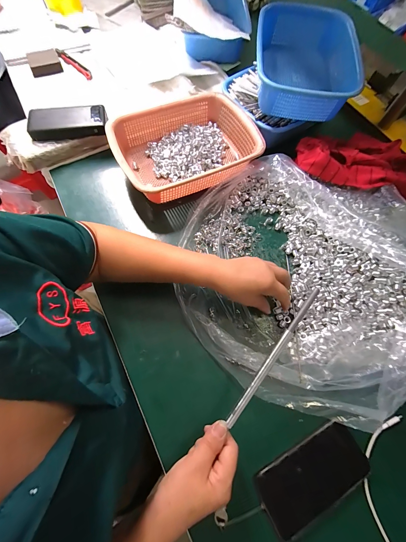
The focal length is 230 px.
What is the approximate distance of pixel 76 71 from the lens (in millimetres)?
593

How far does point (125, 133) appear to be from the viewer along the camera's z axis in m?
0.488

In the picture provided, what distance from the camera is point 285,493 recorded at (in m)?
0.324

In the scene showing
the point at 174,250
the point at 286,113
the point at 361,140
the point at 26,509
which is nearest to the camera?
the point at 26,509

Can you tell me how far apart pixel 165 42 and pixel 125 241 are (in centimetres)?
75.7

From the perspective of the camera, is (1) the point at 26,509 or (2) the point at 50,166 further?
(2) the point at 50,166

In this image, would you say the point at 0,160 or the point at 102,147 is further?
the point at 0,160

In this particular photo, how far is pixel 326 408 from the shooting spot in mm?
339

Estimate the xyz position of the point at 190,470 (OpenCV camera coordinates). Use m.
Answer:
(-0.015, 0.229, 0.272)

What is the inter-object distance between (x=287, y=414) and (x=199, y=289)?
0.246 m

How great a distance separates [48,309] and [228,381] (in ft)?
0.907

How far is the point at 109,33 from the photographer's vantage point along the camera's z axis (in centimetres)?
69.1

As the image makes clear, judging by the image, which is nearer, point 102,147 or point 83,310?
point 83,310

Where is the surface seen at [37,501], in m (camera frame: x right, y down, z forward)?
(-0.101, 0.140, 0.145)

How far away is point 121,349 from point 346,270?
0.424 metres

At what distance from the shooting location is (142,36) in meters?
0.686

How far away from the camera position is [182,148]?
50.1 cm

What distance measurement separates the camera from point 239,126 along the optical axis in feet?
1.670

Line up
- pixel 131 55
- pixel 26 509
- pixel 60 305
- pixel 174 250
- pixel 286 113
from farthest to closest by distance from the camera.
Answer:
pixel 131 55
pixel 286 113
pixel 174 250
pixel 60 305
pixel 26 509

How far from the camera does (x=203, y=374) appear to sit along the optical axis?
37.4 cm

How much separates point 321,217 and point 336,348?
24.9 cm

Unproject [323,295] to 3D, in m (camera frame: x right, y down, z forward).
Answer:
(0.219, 0.042, 0.418)

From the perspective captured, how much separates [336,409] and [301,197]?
38.0cm
